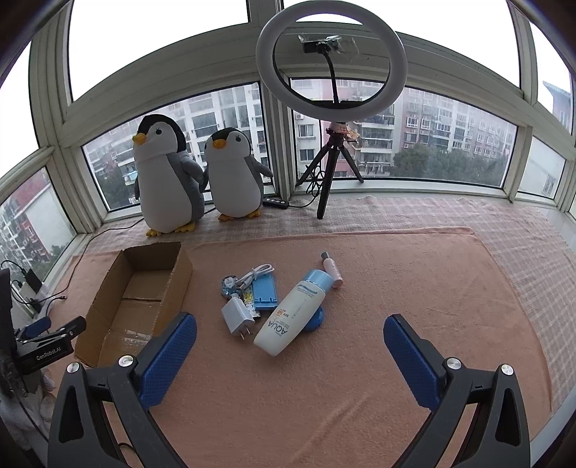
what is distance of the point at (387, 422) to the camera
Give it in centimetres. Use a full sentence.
Seen from the camera, the point at (387, 422) lies at a depth of 18.9 centimetres.
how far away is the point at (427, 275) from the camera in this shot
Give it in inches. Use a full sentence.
In this image, the depth of the point at (427, 275) is roughly 13.8 inches.
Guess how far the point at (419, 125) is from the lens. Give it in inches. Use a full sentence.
From the lens, the point at (419, 125) is about 18.7 inches away.
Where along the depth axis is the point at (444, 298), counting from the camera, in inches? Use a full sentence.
The point at (444, 298) lies at roughly 12.1 inches from the camera.
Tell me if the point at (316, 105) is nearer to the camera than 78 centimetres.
Yes.
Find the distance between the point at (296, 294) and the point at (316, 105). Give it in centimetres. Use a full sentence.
The straight-line distance between the point at (296, 294) and the point at (316, 105) is 34.8 centimetres.
